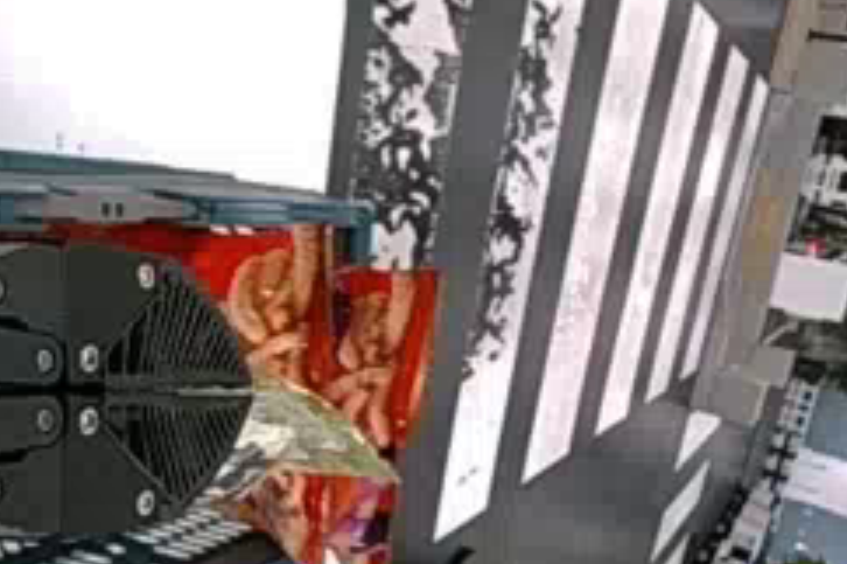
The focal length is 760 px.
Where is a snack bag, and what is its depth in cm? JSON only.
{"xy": [386, 303], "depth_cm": 34.7}
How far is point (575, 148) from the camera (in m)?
2.847
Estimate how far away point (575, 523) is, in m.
4.388
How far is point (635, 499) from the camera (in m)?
5.616
